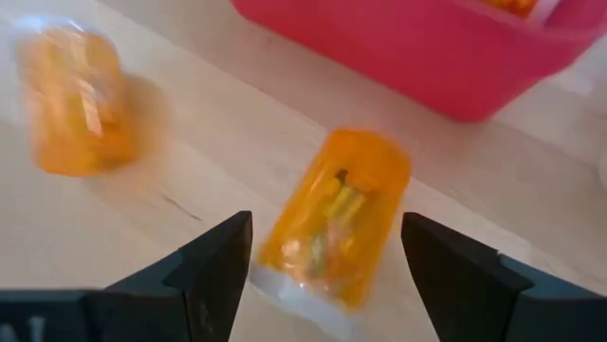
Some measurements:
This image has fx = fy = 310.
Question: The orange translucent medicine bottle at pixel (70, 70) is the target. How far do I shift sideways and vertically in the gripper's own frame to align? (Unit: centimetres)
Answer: Left 12.2 cm, up 5.0 cm.

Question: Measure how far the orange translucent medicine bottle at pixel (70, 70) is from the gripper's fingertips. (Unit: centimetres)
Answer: 14.3 cm.

